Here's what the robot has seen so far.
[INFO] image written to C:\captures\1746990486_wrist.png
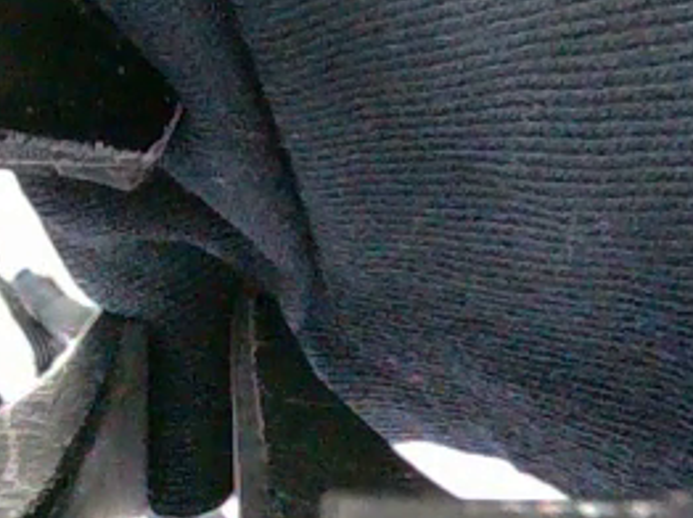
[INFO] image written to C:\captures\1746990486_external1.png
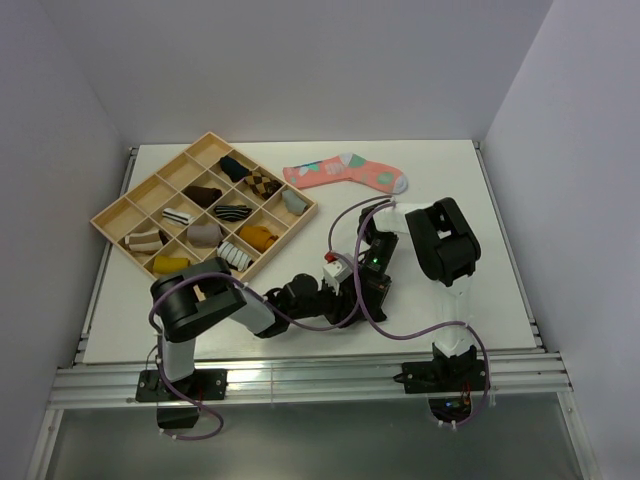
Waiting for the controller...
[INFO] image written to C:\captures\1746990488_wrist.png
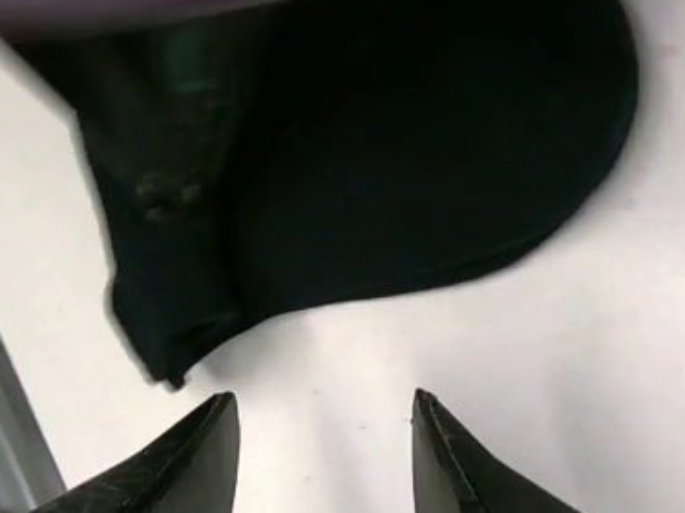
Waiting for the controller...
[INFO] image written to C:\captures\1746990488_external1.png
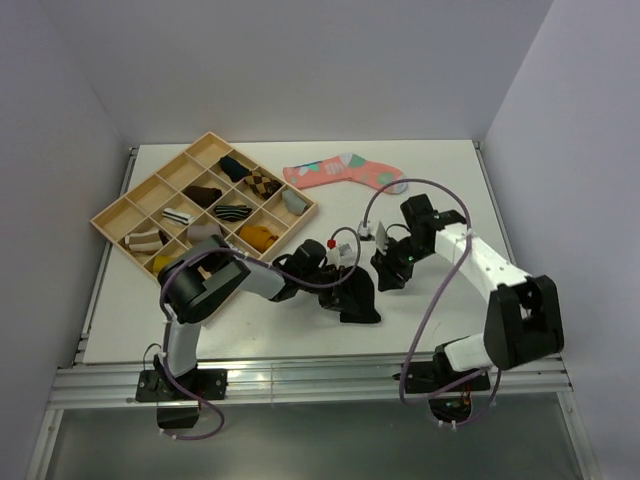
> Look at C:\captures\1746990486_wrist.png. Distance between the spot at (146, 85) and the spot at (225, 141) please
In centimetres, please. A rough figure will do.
1 cm
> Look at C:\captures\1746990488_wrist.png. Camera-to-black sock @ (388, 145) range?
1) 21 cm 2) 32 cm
1) 21 cm
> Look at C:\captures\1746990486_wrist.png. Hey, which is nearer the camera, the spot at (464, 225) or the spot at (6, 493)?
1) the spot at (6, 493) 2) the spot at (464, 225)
1) the spot at (6, 493)
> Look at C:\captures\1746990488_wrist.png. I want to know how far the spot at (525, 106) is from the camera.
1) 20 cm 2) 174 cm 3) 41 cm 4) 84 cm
1) 20 cm
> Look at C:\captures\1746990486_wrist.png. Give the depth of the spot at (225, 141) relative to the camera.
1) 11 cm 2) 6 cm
1) 11 cm
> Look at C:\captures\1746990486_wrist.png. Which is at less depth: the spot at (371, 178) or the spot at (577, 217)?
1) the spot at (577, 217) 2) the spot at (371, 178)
1) the spot at (577, 217)
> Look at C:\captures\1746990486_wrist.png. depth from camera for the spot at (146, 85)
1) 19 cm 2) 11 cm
2) 11 cm
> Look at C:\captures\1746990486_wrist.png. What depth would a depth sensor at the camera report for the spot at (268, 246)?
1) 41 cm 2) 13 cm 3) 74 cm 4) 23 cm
2) 13 cm
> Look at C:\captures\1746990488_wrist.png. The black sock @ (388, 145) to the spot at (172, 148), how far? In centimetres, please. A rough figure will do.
6 cm
